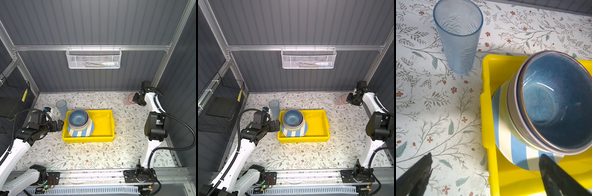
For the fingers to point straight at the blue tumbler at (461,39), how much horizontal and vertical travel is needed in mm? Just the number. Positive means right and down. [-35, -87]
In this wrist-cam shot, is the blue-white striped plate at (518,152) on the left or the right side of the fingers? right
Compute the distance along the gripper's forward axis from the finger tips to the blue tumbler at (461,39). (Unit: mm) Just the number. 142
I want to know the distance between the gripper fingertips and the dark blue bowl at (559,102). (Unit: mm) Just the number. 201
